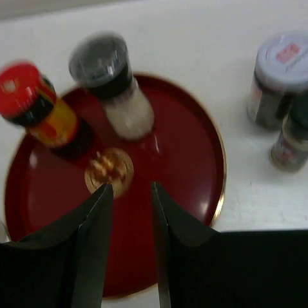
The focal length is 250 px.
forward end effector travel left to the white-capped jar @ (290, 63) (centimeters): 13
